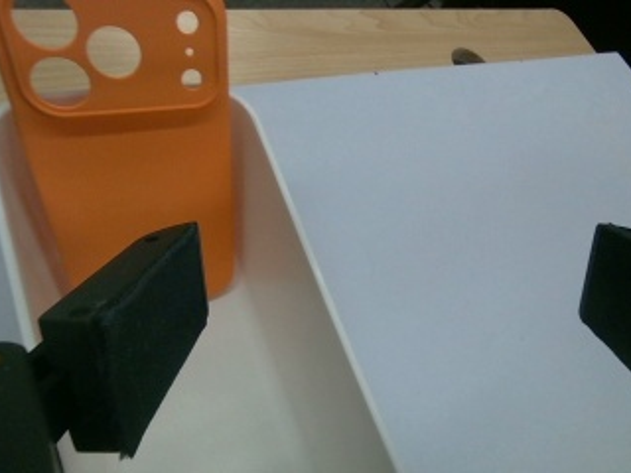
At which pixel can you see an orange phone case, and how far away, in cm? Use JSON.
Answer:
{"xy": [123, 148], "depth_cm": 17.5}

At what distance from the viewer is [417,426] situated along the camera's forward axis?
0.25 meters

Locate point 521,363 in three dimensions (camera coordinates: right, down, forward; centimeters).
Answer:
(14.5, 9.0, 29.0)

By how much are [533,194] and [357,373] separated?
293mm

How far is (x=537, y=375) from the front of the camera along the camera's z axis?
0.951 ft

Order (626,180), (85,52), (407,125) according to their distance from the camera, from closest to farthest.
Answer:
(85,52) → (407,125) → (626,180)

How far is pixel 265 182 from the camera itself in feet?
0.63

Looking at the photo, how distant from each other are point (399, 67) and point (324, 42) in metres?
0.08

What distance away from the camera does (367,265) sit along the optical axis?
0.29 m

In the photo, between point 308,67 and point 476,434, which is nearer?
point 476,434

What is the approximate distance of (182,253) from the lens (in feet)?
0.29

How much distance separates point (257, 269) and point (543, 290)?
9.12 inches

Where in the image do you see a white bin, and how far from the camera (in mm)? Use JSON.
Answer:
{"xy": [326, 326], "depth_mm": 166}

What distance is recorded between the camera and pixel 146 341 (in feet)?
0.24

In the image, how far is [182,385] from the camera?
225 millimetres

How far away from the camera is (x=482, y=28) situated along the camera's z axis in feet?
1.63

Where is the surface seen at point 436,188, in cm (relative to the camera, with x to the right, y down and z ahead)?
(9.8, -3.9, 33.7)

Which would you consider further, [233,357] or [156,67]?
[233,357]

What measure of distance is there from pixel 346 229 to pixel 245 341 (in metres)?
0.10
